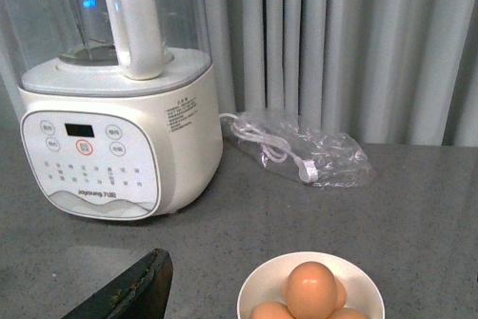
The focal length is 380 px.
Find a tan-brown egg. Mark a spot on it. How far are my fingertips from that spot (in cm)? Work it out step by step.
Where the fingertips would meet: at (318, 261), depth ≈ 10.0 cm
Tan-brown egg: at (309, 290), depth ≈ 28.2 cm
Ahead = object depth − fingertip depth = 28.2 − 10.0 = 18.2 cm
Right of the fingertips ≈ 0.8 cm
Down from the fingertips ≈ 6.2 cm
Straight-line distance = √(ahead² + right² + down²) = √(18.2² + 0.8² + 6.2²) = 19.2 cm
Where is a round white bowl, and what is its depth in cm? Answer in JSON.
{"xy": [261, 288], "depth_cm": 33.7}
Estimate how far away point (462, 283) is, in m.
0.390
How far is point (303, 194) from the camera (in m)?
0.528
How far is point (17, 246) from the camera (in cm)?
43.1
